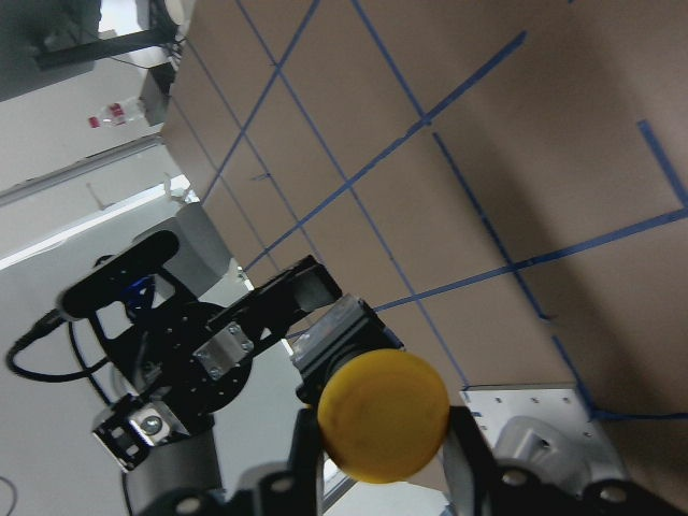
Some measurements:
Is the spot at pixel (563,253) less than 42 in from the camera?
yep
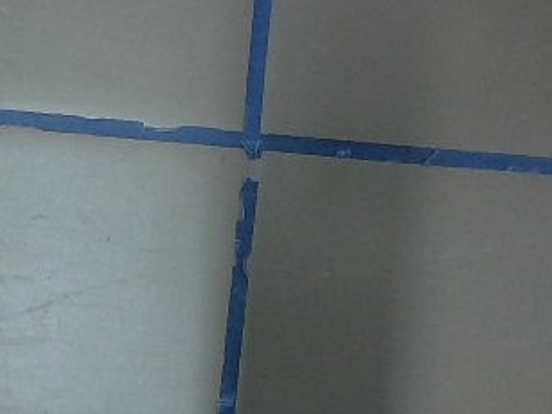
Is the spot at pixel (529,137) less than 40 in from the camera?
yep
